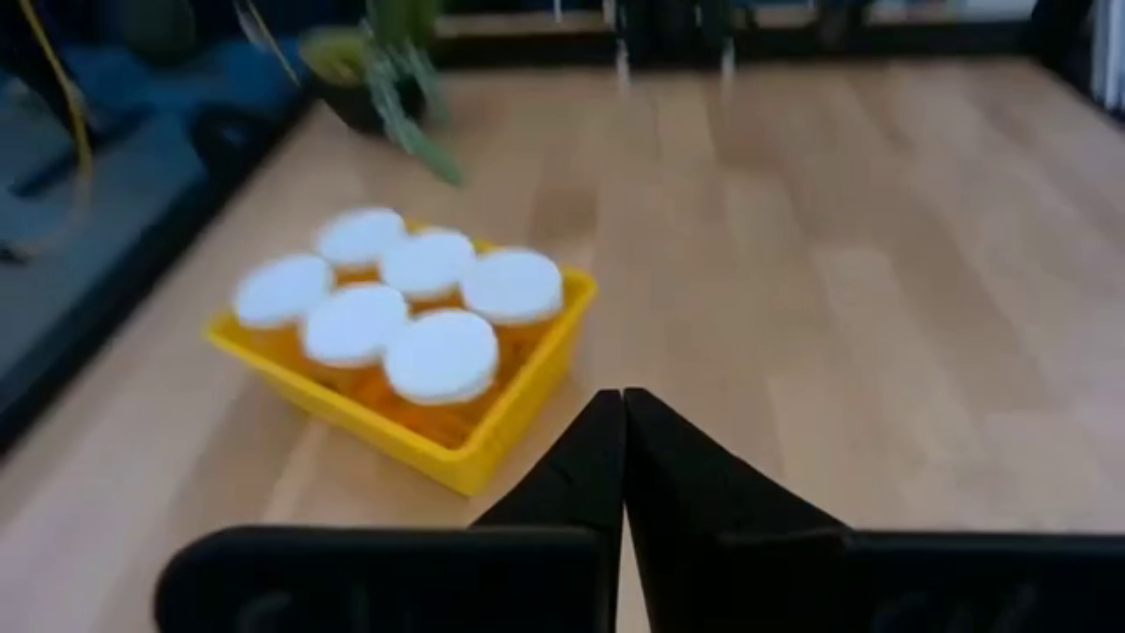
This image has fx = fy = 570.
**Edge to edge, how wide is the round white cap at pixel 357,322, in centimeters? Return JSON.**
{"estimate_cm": 4}

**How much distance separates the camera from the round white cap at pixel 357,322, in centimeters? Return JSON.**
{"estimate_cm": 24}

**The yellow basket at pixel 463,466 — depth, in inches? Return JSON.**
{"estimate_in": 8}

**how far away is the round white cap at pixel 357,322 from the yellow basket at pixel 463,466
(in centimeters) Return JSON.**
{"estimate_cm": 8}

